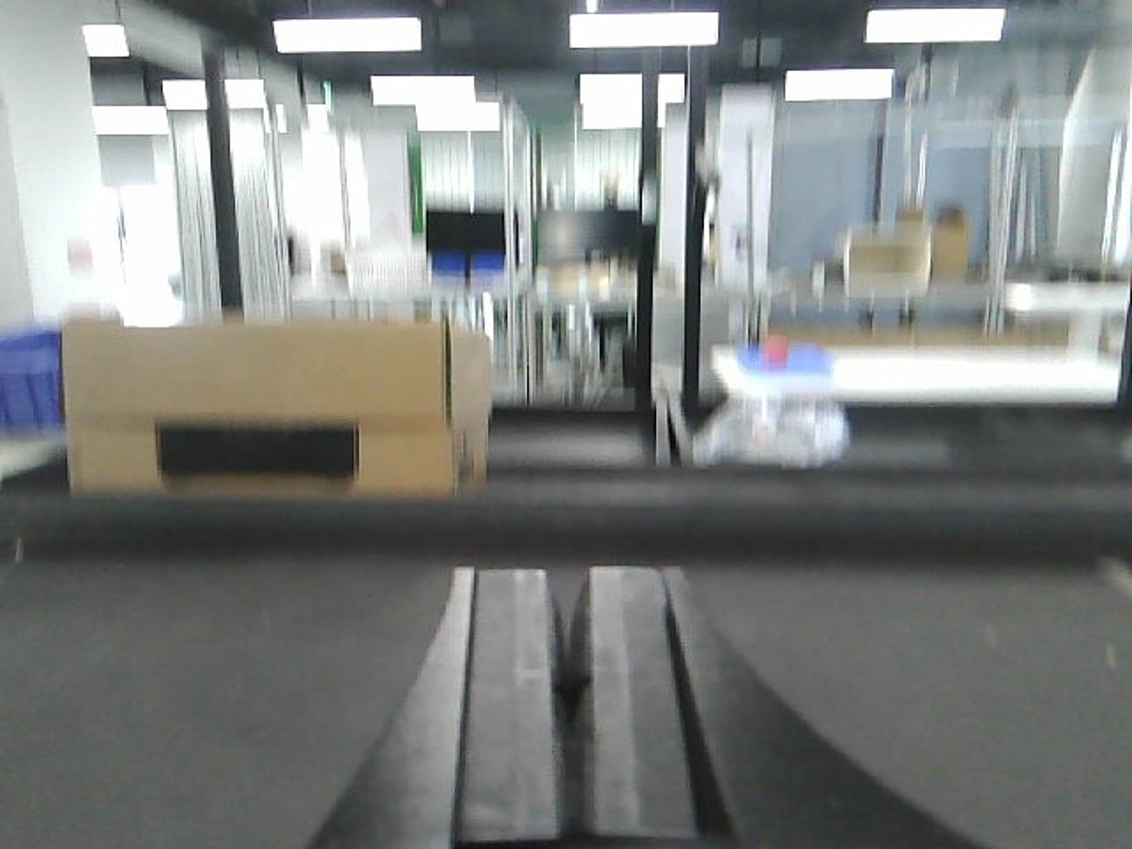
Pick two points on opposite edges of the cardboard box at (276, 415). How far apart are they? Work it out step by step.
True size ≈ 20.0 cm
Endpoints: (276, 326), (276, 492)
Size in pixels = 492 - 326 = 166 px
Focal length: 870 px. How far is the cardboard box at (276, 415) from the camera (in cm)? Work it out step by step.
Depth = focal length · true size / size in pixels = 870 · 20.0 / 166 = 104.8 cm
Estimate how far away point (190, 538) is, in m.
1.050
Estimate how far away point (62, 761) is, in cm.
66.9
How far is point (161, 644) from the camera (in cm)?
84.1
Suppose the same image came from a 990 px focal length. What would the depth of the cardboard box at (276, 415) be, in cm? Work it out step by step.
Depth = focal length · true size / size in pixels = 990 · 20.0 / 166 = 119.3 cm
